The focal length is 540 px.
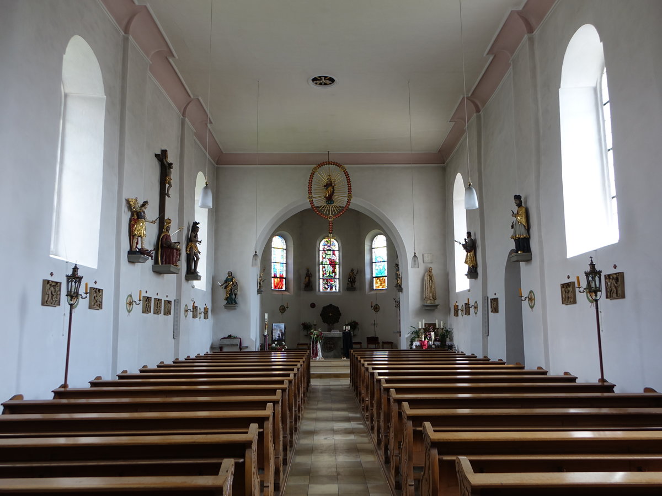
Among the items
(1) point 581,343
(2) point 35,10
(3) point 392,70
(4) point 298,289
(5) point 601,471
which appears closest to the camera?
(5) point 601,471

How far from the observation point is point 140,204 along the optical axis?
9.10m

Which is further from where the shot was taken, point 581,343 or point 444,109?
point 444,109

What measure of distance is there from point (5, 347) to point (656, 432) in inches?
216

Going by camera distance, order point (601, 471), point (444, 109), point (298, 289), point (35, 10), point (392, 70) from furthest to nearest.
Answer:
point (298, 289), point (444, 109), point (392, 70), point (35, 10), point (601, 471)

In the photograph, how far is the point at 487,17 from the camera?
8.74 metres

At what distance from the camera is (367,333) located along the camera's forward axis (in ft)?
70.9

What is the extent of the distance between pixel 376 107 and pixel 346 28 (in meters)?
3.43

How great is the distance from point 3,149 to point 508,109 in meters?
8.27

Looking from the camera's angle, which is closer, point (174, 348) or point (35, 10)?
point (35, 10)

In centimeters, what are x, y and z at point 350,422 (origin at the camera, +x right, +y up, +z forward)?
(26, -239, 733)

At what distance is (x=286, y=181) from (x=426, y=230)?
426cm

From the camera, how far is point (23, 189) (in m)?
5.56

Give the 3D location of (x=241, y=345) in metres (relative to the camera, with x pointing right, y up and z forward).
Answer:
(-2.47, -2.70, 14.81)

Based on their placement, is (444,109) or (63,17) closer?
(63,17)

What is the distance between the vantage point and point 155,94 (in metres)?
10.3

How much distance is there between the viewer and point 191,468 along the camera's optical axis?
262 cm

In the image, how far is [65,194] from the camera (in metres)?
7.32

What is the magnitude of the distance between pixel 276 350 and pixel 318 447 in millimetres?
8856

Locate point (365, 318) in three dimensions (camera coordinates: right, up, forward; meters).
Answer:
(1.40, -2.85, 21.77)

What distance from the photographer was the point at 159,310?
1016 centimetres

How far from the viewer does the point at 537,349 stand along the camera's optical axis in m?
8.67

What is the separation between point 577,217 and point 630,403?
12.3ft
